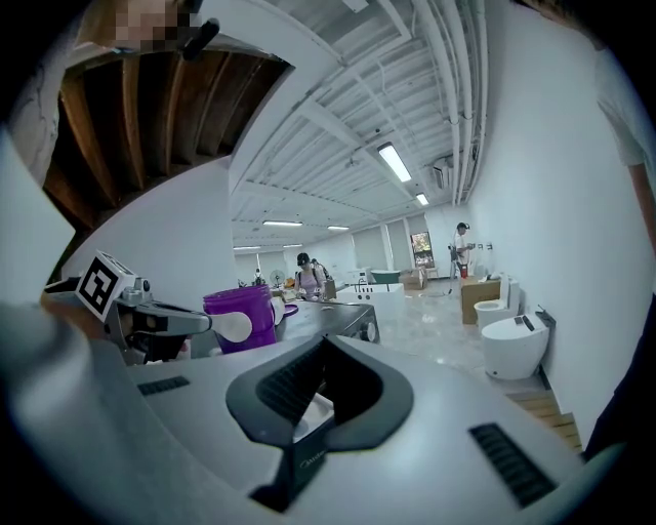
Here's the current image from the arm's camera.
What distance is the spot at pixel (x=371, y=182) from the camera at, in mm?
Roughly 3004 millimetres.
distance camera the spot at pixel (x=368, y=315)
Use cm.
It's about 53.4 centimetres away.
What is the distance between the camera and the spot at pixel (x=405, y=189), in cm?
About 313.4 centimetres.
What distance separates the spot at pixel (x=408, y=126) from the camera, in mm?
1495 millimetres, roughly.
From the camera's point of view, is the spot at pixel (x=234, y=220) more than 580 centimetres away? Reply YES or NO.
NO
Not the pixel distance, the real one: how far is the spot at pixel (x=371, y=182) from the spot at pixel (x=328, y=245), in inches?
They're about 92.5 inches apart.
